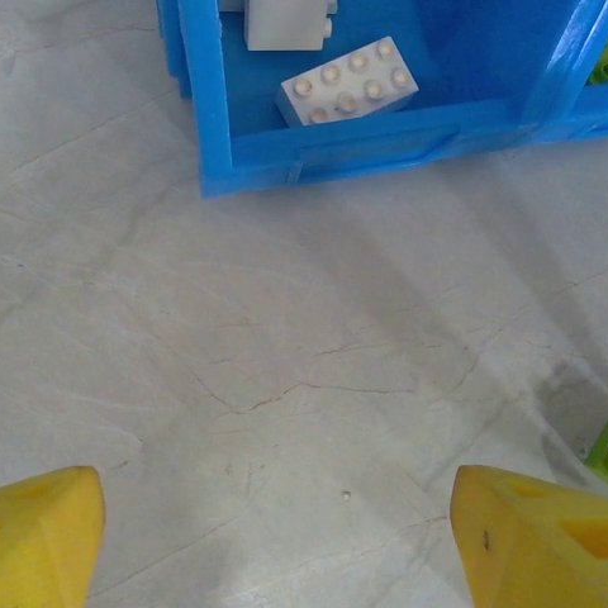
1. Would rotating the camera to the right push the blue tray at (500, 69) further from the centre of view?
no
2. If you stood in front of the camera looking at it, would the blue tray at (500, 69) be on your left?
yes
